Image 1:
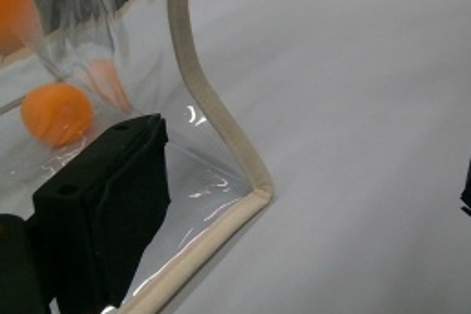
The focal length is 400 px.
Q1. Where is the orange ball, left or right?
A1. left

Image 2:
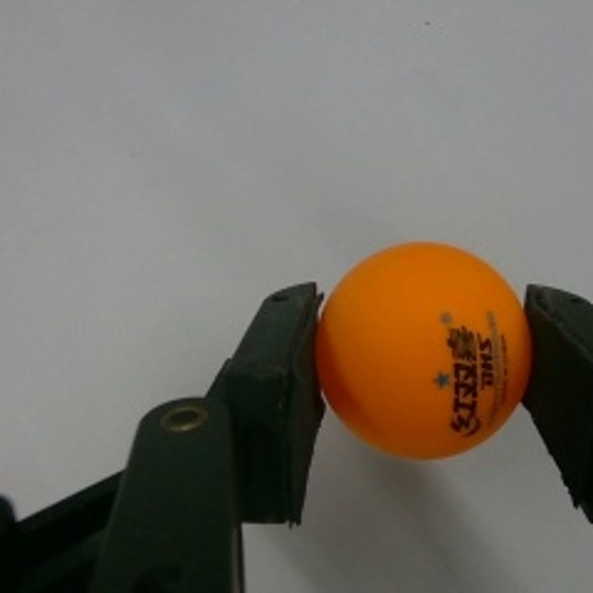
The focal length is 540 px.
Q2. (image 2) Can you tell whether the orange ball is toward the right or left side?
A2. right

